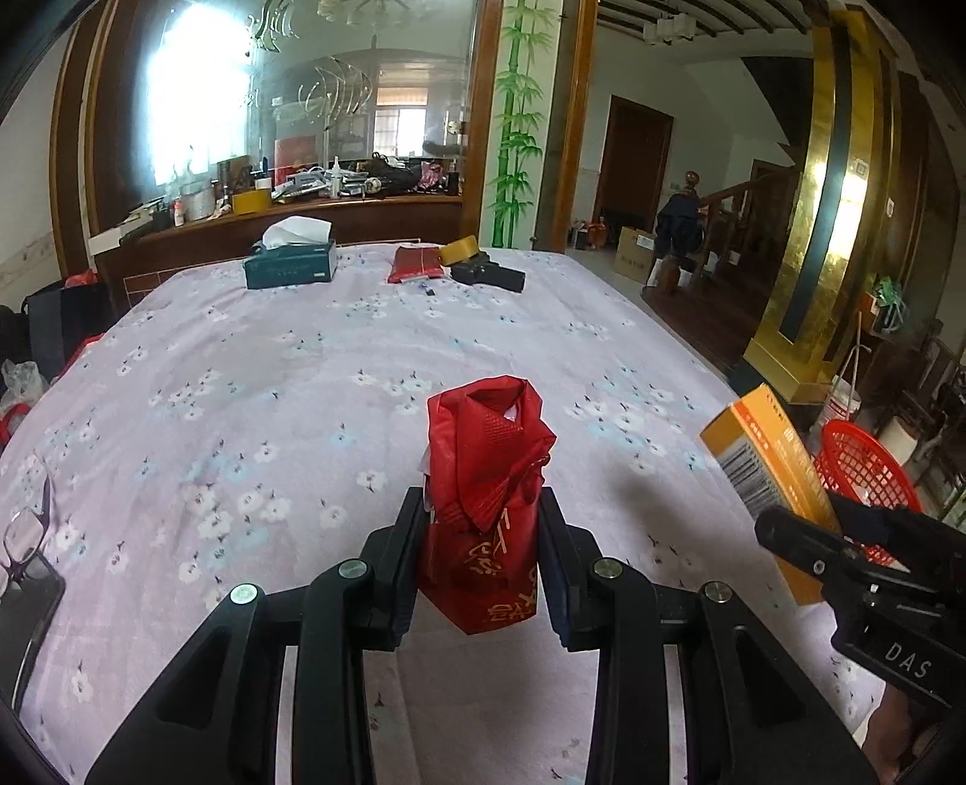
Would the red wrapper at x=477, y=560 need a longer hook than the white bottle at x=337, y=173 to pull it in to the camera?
no
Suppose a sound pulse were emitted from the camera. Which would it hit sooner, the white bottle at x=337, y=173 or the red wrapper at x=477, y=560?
the red wrapper
